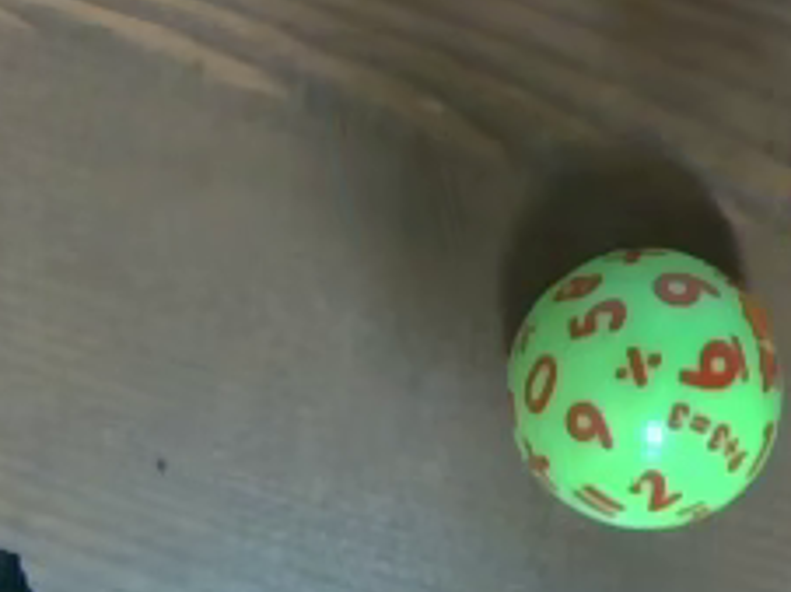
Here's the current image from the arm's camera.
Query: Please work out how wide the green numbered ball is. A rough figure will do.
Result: Side to side, the width of the green numbered ball is about 6 centimeters.
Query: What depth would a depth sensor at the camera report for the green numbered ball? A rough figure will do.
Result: Relative to the camera, the green numbered ball sits at a depth of 24 centimeters.
